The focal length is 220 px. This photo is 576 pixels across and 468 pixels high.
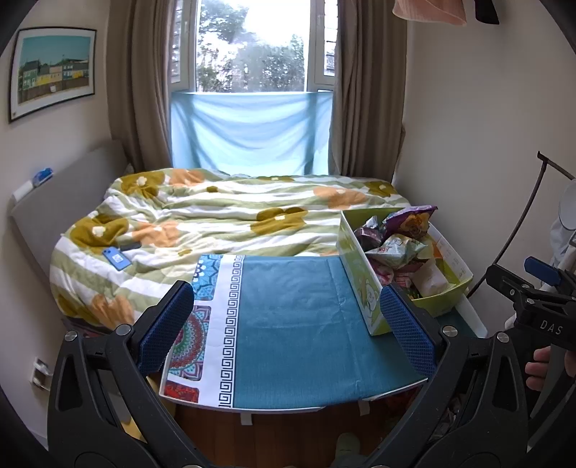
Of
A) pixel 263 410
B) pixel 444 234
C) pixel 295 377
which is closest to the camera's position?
pixel 263 410

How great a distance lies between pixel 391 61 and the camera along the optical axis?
116.0 cm

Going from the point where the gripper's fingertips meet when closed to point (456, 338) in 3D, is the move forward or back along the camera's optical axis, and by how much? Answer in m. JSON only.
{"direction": "back", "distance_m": 0.069}

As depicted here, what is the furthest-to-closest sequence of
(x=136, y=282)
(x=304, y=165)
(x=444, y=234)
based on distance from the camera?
1. (x=304, y=165)
2. (x=444, y=234)
3. (x=136, y=282)

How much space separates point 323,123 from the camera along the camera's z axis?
1.584 m

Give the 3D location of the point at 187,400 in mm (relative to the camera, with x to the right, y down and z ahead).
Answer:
(-184, 328, 276)

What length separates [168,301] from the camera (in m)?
0.090

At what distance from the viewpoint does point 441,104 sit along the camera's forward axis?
36.90 inches

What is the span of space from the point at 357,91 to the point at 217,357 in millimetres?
1605

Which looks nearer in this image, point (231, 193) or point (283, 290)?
point (283, 290)

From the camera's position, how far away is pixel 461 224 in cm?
90.5

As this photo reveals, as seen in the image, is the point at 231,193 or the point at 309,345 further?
the point at 231,193

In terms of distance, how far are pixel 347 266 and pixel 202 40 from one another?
1883 mm

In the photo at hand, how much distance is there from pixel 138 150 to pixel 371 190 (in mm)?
1739

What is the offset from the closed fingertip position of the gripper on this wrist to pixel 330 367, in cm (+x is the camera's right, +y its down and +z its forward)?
(8.3, 25.2, 23.4)

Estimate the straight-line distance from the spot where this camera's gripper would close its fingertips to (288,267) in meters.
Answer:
0.487

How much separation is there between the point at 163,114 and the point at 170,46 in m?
0.586

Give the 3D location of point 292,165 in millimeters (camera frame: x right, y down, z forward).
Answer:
(29, -447, 1730)

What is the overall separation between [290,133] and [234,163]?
19.18 inches

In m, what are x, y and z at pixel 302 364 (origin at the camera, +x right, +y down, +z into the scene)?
(0.027, 0.281, 0.371)

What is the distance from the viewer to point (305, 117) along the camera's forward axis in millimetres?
1551

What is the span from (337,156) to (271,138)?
20.06 inches

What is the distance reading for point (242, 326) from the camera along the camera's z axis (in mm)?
442

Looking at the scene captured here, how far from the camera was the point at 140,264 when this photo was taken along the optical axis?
801 millimetres

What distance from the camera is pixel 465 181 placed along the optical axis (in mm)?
862

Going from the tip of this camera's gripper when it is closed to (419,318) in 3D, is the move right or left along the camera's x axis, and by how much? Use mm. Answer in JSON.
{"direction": "right", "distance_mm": 60}

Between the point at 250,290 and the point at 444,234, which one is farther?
the point at 444,234
